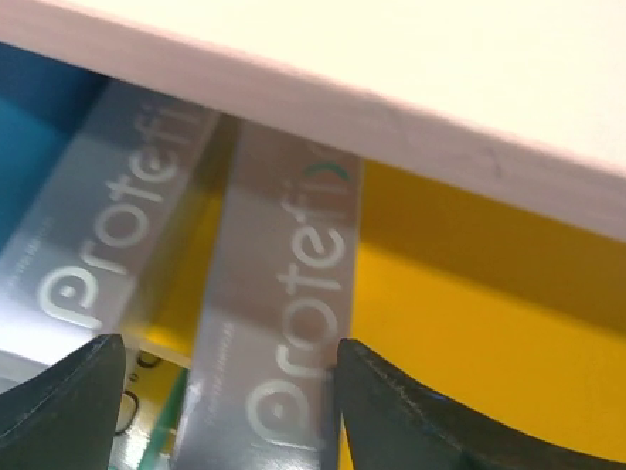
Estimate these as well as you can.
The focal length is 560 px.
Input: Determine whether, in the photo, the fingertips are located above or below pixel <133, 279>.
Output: The fingertips appear below pixel <133, 279> in the photo.
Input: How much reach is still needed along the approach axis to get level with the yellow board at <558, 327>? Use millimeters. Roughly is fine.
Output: Roughly 33 millimeters ahead of the tips.
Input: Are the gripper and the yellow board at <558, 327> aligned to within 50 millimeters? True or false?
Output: false
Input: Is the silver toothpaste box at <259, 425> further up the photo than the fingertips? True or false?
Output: False.
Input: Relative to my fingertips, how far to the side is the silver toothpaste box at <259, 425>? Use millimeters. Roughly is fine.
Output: That's 8 millimeters right.
